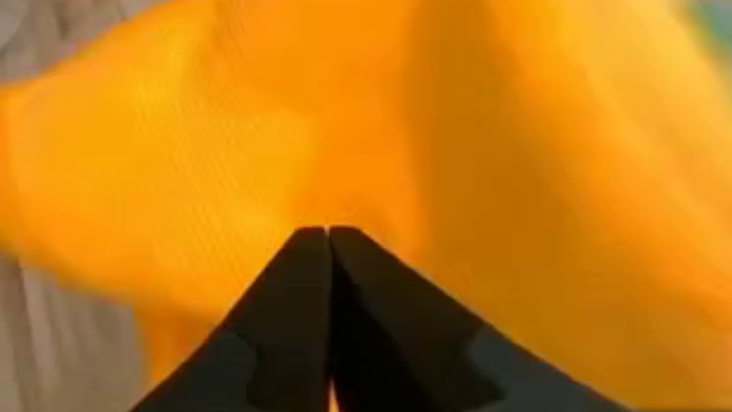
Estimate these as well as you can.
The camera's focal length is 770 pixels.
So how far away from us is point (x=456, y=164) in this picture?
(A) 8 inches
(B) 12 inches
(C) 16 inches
(A) 8 inches
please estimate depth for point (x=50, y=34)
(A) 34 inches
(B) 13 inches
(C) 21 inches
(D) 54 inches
(B) 13 inches
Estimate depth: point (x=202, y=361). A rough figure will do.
3 inches
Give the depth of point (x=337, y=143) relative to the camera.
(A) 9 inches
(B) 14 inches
(A) 9 inches
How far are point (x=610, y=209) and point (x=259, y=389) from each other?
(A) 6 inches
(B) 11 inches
(A) 6 inches
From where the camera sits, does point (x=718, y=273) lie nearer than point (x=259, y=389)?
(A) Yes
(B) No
(B) No
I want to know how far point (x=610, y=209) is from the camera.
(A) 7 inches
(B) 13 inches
(A) 7 inches
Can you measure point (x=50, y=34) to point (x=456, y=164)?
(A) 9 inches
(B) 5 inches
(A) 9 inches
